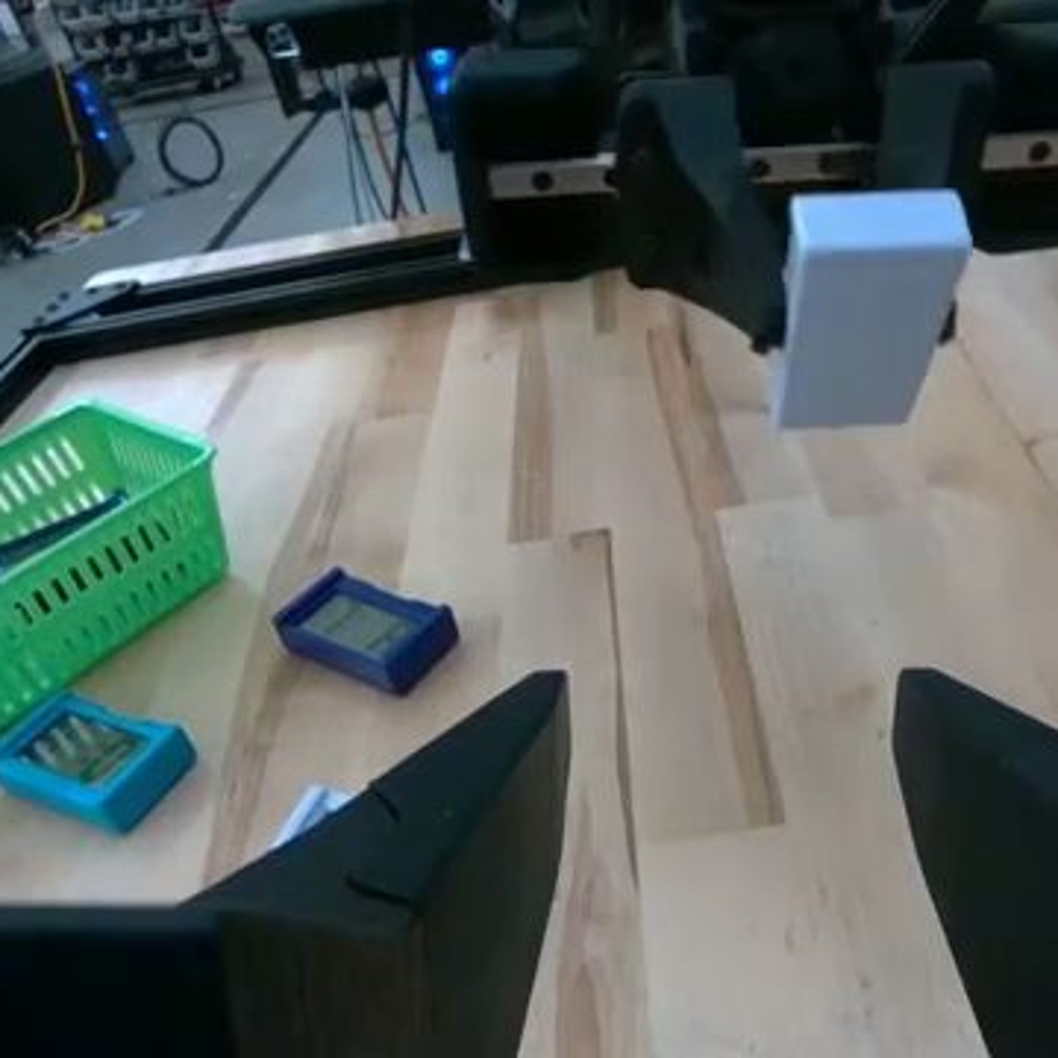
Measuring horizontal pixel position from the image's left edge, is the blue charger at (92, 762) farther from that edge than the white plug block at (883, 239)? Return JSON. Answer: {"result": "no"}
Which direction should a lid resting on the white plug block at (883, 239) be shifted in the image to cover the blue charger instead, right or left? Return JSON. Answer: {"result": "left"}
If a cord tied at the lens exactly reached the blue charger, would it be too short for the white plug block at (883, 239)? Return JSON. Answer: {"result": "no"}
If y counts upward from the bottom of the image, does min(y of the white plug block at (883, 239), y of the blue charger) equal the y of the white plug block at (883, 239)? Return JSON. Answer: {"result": "no"}
